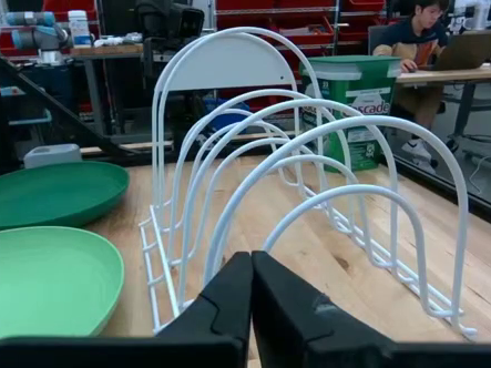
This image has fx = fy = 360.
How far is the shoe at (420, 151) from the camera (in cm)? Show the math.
Real size: about 21.3 cm
Opposite edges: (408, 142), (431, 158)
Size in pixels = sqrt((431 - 408)^2 + (158 - 142)^2) = 28 px
Depth = focal length * real size / size in pixels = 360 * 21.3 / 28 = 273.9 cm
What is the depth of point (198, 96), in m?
0.715
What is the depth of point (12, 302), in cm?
36.6
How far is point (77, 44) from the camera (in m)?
2.515
